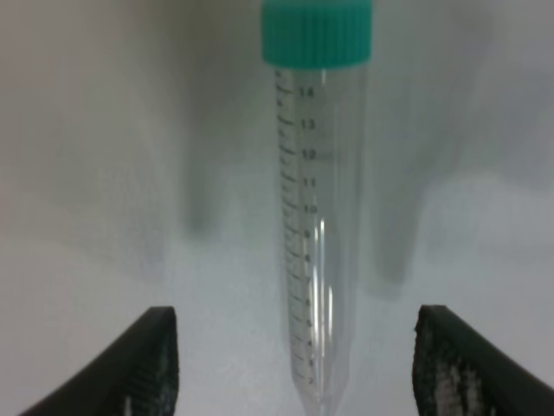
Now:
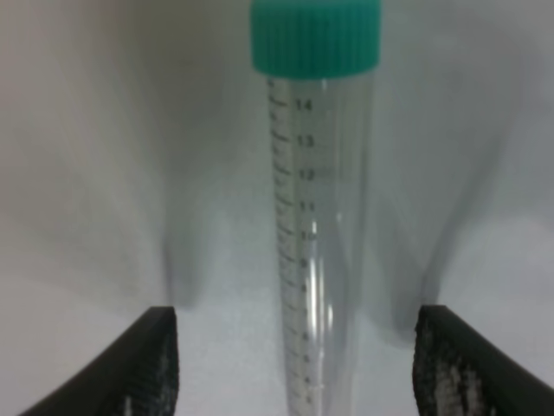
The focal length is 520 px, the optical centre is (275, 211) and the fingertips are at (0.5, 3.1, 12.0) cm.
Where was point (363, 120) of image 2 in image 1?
[359, 109]
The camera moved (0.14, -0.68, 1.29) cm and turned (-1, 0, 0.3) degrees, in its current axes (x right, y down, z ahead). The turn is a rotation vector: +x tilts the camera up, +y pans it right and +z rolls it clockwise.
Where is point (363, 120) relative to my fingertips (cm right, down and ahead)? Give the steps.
In image 1: (359, 109)
Lens distortion: small
With the camera's turn undone = (359, 109) rotated by (1, 0, -0.3) degrees = (359, 99)
Disparity in y = 99 - 120 = -21 px
Pixels from centre = 99 - 211 = -112 px
Depth = (focal length × move down - pixels from centre × move ahead) / disparity = (520 × (-0.68) - (-112) × 1.29) / (-21) = (-353.6 - (-144.48)) / (-21) = -209.12 / (-21) = 10.0 cm
Right of the camera = (x - centre x) × depth / focal length = (363 - 275) × 10.0 / 520 = 1.7 cm
Down from the camera = (y - centre y) × depth / focal length = (120 - 211) × 10.0 / 520 = -1.8 cm
Offset = (right, down, depth) - fingertips = (1.7, -1.8, 10.0) - (0.5, 3.1, 12.0) = (1.2, -4.9, -2.0) cm
Would the fingertips close on that exact spot? no
